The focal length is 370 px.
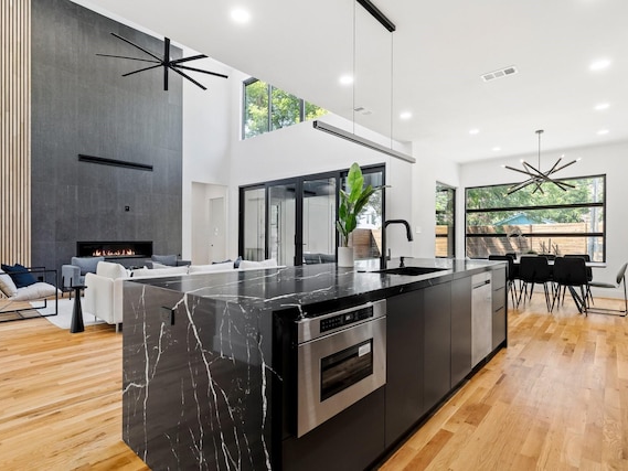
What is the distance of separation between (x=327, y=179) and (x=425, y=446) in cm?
593

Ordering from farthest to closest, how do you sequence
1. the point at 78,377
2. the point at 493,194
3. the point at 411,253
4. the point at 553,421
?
the point at 493,194, the point at 411,253, the point at 78,377, the point at 553,421

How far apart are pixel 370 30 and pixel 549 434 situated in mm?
3081

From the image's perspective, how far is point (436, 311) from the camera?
2241mm

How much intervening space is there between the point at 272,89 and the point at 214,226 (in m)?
3.86

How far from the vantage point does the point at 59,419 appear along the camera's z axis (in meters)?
2.18

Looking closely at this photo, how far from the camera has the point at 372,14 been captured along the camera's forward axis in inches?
110

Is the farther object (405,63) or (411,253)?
(411,253)

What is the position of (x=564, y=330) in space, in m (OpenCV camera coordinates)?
(2.98, 1.13, 4.42)

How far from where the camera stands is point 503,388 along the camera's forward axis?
2.71m

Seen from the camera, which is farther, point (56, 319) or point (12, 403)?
point (56, 319)

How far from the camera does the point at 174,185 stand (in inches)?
338

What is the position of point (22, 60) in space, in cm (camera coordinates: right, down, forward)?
(-518, -312, 650)

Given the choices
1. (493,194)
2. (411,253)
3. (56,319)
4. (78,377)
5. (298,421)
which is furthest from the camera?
(493,194)

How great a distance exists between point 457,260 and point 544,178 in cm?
349

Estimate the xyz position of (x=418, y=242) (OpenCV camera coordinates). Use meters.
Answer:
(1.85, 0.12, 6.54)

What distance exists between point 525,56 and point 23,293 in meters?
6.23

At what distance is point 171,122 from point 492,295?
7.85 meters

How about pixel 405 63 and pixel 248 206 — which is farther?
pixel 248 206

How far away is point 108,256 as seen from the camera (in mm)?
7424

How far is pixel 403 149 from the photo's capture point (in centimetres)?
641

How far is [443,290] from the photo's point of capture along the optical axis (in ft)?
7.65

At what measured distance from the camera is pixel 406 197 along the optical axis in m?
6.23
